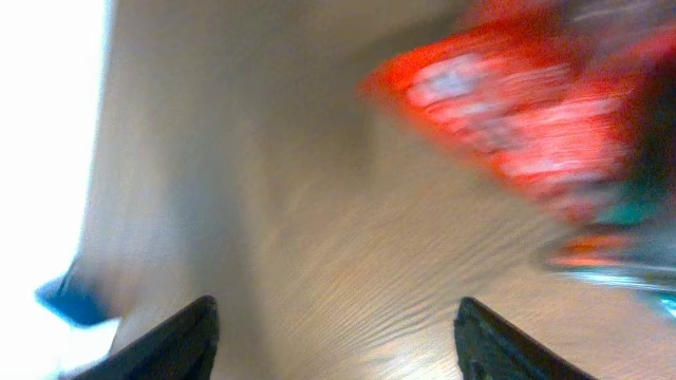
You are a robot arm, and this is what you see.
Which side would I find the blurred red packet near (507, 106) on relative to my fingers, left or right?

right

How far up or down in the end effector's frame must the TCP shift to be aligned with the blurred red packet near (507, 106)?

4.2 cm up

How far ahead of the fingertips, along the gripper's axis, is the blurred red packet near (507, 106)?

8.1 cm

